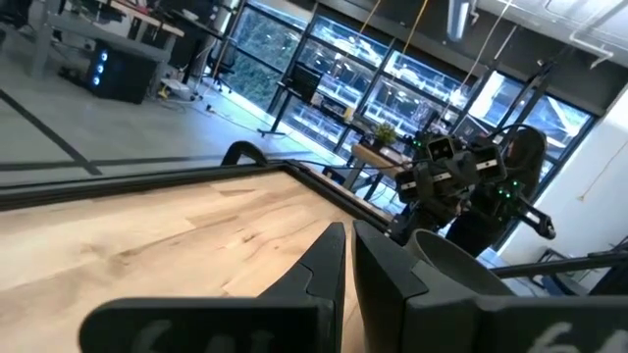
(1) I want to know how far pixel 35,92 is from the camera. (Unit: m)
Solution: 2.444 meters.
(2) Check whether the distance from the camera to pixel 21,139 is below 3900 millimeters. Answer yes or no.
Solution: Yes.
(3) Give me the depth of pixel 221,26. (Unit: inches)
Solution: 165.7 inches.
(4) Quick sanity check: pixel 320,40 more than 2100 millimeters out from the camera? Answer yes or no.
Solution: Yes.
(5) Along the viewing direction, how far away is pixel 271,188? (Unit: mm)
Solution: 686 millimeters.
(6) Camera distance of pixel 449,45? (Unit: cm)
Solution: 421.1 centimeters.
